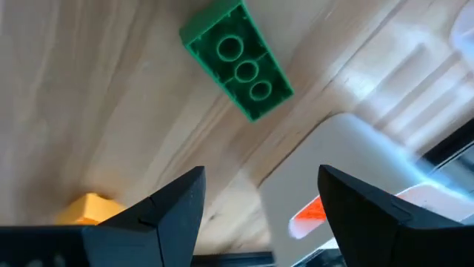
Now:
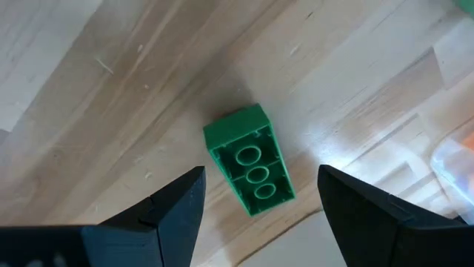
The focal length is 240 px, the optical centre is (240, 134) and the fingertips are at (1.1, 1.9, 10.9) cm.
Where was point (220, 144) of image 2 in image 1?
[195, 38]
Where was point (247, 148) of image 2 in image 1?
[226, 39]
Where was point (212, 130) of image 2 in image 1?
[188, 27]
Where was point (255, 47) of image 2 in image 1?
out of view
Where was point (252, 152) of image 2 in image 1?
[234, 44]
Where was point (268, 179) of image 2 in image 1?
[259, 75]
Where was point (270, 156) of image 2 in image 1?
[255, 47]
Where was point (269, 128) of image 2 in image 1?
[242, 8]
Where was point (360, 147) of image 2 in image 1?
[361, 33]
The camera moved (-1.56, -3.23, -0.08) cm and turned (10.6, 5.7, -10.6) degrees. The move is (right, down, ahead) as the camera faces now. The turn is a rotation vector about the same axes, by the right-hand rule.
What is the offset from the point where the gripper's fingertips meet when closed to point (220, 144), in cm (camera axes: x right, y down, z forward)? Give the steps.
Match in image 1: (195, 38)
Lens distortion: small
Without the rotation = (195, 38) rotated by (-10.6, -5.7, 10.6) degrees = (187, 77)
Disparity in y = 77 - 144 = -67 px
Pixels from centre = 77 - 134 = -57 px
Depth = (focal length × move down - pixels from centre × move ahead) / disparity = (240 × (-3.23) - (-57) × (-0.08)) / (-67) = (-775.2 - 4.56) / (-67) = -779.76 / (-67) = 11.6 cm
Right of the camera = (x - centre x) × depth / focal length = (220 - 240) × 11.6 / 240 = -1.0 cm
Down from the camera = (y - centre y) × depth / focal length = (144 - 134) × 11.6 / 240 = 0.5 cm
From the fingertips = (right, down, depth) - fingertips = (-1.0, 0.5, 11.6) - (1.1, 1.9, 10.9) = (-2.1, -1.4, 0.7) cm
Between the fingers? maybe
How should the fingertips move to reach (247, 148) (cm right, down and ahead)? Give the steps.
Match in image 1: (226, 39)
Lens distortion: small
Without the rotation = (226, 39) rotated by (-10.6, -5.7, 10.6) degrees = (216, 84)
Disparity in y = 84 - 148 = -64 px
Pixels from centre = 84 - 134 = -50 px
Depth = (focal length × move down - pixels from centre × move ahead) / disparity = (240 × (-3.23) - (-50) × (-0.08)) / (-64) = (-775.2 - 4) / (-64) = -779.2 / (-64) = 12.2 cm
Right of the camera = (x - centre x) × depth / focal length = (247 - 240) × 12.2 / 240 = 0.4 cm
Down from the camera = (y - centre y) × depth / focal length = (148 - 134) × 12.2 / 240 = 0.7 cm
From the fingertips = (right, down, depth) - fingertips = (0.4, 0.7, 12.2) - (1.1, 1.9, 10.9) = (-0.7, -1.2, 1.3) cm
Between the fingers? no
